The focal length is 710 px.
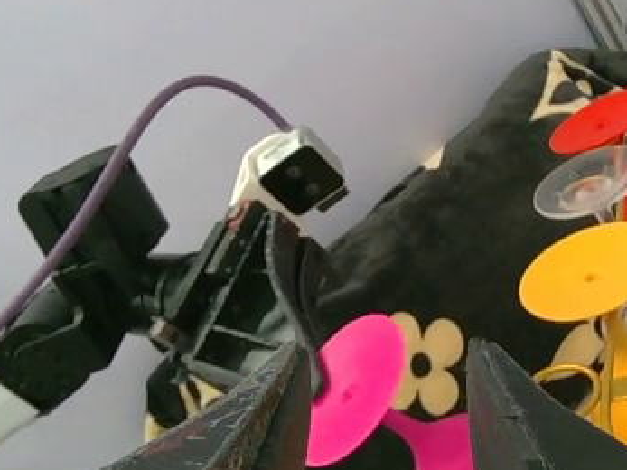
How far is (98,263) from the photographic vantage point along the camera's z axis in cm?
44.0

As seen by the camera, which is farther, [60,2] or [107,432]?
[107,432]

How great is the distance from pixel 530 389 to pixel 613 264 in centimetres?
25.0

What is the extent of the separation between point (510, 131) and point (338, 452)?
20.67 inches

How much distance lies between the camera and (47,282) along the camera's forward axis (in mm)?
461

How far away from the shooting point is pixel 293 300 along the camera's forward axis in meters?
0.382

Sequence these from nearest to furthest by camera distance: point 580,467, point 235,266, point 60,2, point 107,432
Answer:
1. point 580,467
2. point 235,266
3. point 60,2
4. point 107,432

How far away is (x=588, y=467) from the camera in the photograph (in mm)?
78

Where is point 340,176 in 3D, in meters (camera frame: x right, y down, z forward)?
(0.017, -0.036, 0.439)

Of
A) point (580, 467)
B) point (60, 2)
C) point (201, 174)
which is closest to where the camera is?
point (580, 467)

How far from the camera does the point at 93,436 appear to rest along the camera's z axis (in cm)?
90.0

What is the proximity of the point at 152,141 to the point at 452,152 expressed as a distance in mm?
334

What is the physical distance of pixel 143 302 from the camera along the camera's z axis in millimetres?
446

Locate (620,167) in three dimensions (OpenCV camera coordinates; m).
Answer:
(0.178, -0.040, 0.393)

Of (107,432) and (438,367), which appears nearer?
(438,367)

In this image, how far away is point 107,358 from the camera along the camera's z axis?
0.471 meters

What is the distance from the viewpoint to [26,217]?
44.0 cm

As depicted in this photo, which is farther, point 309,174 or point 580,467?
point 309,174

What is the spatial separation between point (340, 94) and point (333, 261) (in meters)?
0.197

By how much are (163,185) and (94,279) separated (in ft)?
1.299

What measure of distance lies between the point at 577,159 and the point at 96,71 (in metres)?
0.553

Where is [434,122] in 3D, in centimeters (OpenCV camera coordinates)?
(14.9, -13.9, 86.5)

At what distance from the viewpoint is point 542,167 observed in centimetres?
70.5
